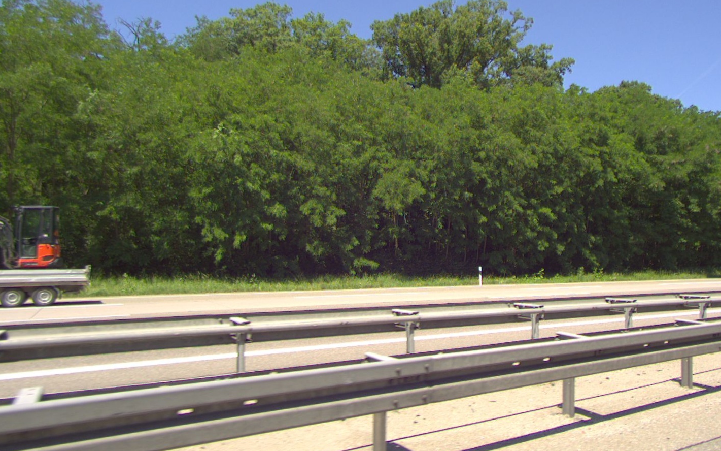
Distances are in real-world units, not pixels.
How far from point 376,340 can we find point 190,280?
17840 millimetres

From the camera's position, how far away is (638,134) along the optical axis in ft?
135

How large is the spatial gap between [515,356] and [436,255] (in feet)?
110

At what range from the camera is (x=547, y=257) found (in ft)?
140

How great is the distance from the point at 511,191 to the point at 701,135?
20.5 meters

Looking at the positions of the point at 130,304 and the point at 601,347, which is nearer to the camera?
the point at 601,347

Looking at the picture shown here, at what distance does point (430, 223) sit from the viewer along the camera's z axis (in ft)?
115

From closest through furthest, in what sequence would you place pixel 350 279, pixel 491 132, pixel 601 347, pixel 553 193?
pixel 601 347 → pixel 350 279 → pixel 491 132 → pixel 553 193

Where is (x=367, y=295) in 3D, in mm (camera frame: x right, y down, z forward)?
(261, 2418, 17845)

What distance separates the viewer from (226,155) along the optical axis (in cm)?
2632

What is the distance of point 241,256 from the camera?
97.5ft

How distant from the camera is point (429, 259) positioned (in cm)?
3635

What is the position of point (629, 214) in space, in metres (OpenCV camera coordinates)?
(26.85, -1.09, 48.91)

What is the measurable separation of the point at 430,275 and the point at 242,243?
488 inches

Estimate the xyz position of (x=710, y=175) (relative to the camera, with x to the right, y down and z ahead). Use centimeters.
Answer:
(2912, -400, 4067)

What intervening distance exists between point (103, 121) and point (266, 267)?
38.2 ft

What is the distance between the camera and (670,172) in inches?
1677

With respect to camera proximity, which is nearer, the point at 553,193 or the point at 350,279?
the point at 350,279

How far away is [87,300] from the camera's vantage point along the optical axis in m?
16.1

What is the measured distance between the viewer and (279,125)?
28.0 m

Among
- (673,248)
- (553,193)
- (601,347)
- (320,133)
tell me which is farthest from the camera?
(673,248)

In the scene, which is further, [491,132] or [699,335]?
[491,132]

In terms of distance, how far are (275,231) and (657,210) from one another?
36777mm
